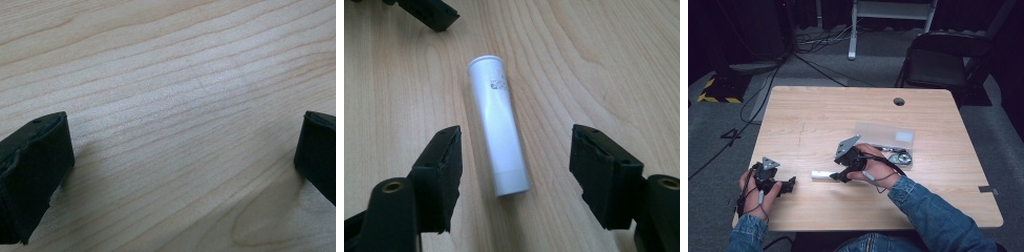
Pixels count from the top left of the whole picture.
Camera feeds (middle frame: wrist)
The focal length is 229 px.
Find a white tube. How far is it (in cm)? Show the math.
Position in the image: (499, 123)
Opposite edges: (483, 55), (513, 193)
Apparent size = √((513 − 483)² + (193 − 55)²) = 141 px
True size ≈ 8.8 cm
Distance from the camera = focal length × true size ÷ apparent size = 229 × 8.8 ÷ 141 = 14.3 cm
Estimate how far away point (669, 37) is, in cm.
18.8
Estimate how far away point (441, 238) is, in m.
0.131
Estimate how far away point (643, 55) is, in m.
0.181
